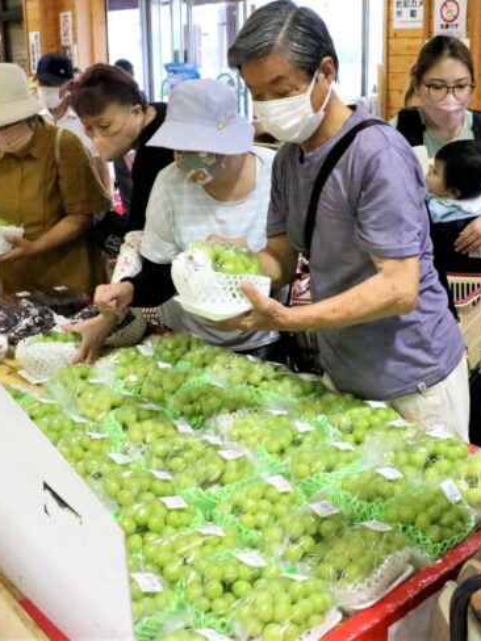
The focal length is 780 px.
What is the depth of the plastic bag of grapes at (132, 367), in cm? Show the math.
Edge pixels: (108, 379), (142, 345)
Physical size: about 12.8 cm
Size in pixels = sqrt((142 - 108)^2 + (379 - 345)^2) = 48 px
Distance from the camera = focal length * physical size / size in pixels = 780 * 12.8 / 48 = 208.0 cm
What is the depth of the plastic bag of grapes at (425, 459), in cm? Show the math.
Edge pixels: (389, 453), (465, 459)
Physical size: about 15.0 cm
Size in pixels = sqrt((465 - 389)^2 + (459 - 453)^2) = 76 px
Distance from the camera = focal length * physical size / size in pixels = 780 * 15.0 / 76 = 153.9 cm
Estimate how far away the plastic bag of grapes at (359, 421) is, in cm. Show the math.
Edge pixels: (343, 440), (393, 409)
Physical size: about 12.8 cm
Size in pixels = sqrt((393 - 343)^2 + (440 - 409)^2) = 59 px
Distance from the camera = focal length * physical size / size in pixels = 780 * 12.8 / 59 = 169.2 cm
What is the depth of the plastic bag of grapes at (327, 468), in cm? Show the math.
Edge pixels: (292, 482), (350, 444)
Physical size: about 13.5 cm
Size in pixels = sqrt((350 - 292)^2 + (482 - 444)^2) = 69 px
Distance from the camera = focal length * physical size / size in pixels = 780 * 13.5 / 69 = 152.6 cm
